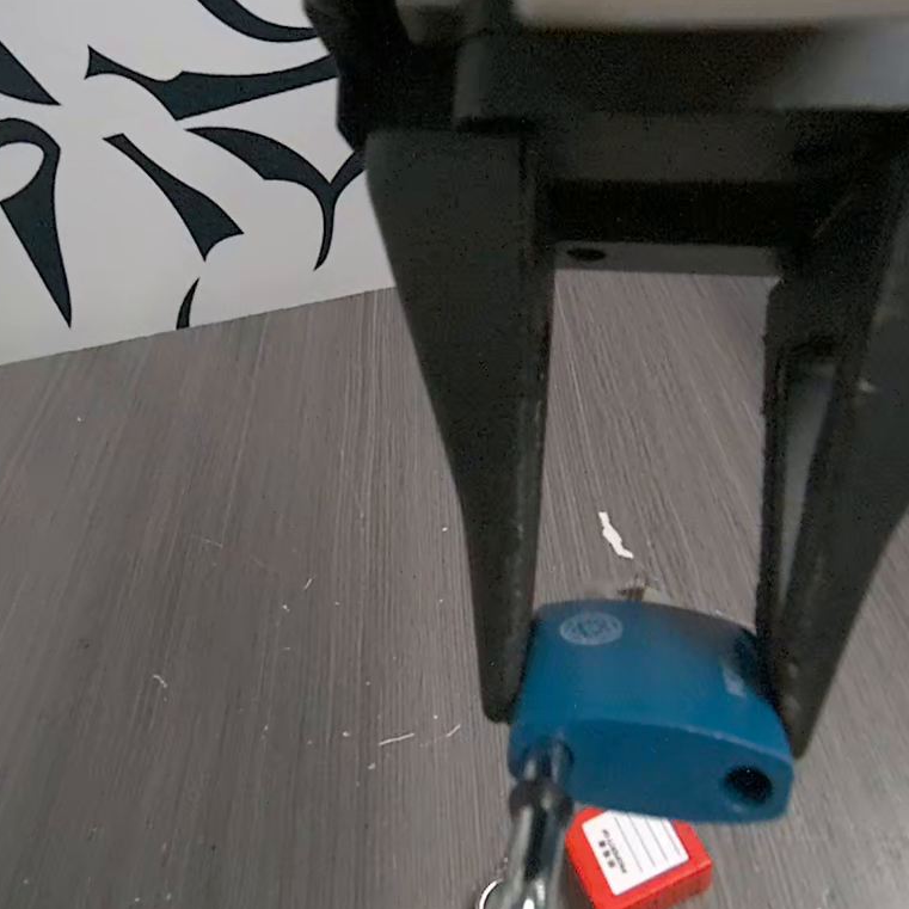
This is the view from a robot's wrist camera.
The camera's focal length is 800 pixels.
If the arm drove the camera straight at either of the blue padlock near x=646, y=688 or the white label near x=639, y=847 at the same speed, which would leave less time to stop before impact? the blue padlock
Suppose the white label near x=639, y=847 and the blue padlock near x=646, y=688 were shifted, keeping their distances from the camera, so it looked straight through both. Which would be in front, the white label near x=639, y=847 or the blue padlock near x=646, y=688? the blue padlock
Moving the blue padlock near x=646, y=688 away from the photo's centre by pulling: which side is the puller on, right or left? right
With pixel columns counted from the left edge, is the centre column minus the blue padlock near x=646, y=688's column negative or positive? negative
